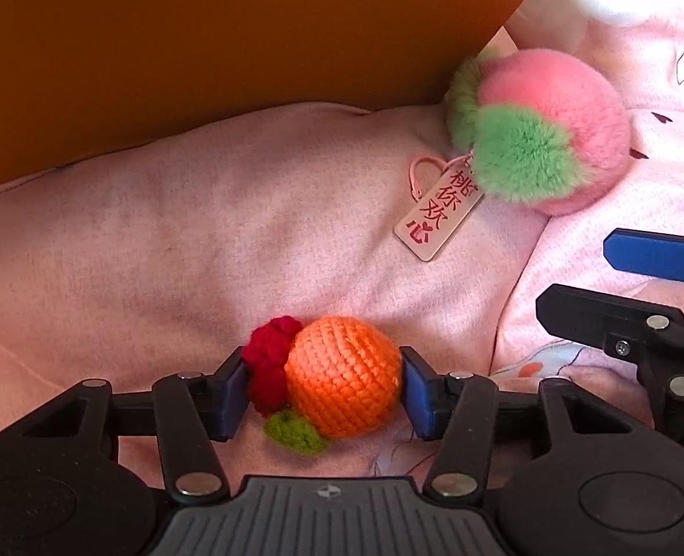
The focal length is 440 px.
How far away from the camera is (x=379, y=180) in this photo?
0.584ft

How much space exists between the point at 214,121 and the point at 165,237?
5.3cm

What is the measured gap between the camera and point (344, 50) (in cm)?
15.2

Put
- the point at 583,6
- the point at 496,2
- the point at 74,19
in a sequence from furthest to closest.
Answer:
1. the point at 583,6
2. the point at 496,2
3. the point at 74,19

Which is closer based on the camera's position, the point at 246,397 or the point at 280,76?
the point at 246,397

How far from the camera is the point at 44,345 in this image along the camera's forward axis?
13.1 cm

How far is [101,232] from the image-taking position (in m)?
0.14

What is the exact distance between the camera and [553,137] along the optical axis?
0.496 ft

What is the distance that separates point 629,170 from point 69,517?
0.24m

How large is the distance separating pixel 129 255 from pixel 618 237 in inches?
7.80

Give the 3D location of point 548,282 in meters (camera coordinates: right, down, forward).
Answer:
(0.096, 0.003, 0.186)

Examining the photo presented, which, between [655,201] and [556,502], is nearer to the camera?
[556,502]

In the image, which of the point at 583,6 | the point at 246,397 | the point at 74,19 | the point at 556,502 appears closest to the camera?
the point at 556,502

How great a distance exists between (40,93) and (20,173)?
0.147 ft

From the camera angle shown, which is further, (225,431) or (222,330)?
(222,330)

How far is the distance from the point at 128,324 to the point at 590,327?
15.4 cm

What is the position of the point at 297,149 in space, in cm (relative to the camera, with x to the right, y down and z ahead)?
(-1.8, -5.1, 17.0)

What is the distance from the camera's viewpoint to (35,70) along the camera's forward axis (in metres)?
0.09

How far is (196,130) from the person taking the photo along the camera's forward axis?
0.16 m

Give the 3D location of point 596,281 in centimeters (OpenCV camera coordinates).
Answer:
(11.4, 0.3, 17.3)

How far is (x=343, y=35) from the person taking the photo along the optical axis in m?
0.14

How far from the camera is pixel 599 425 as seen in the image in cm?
7.6

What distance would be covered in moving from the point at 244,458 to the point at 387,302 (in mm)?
79
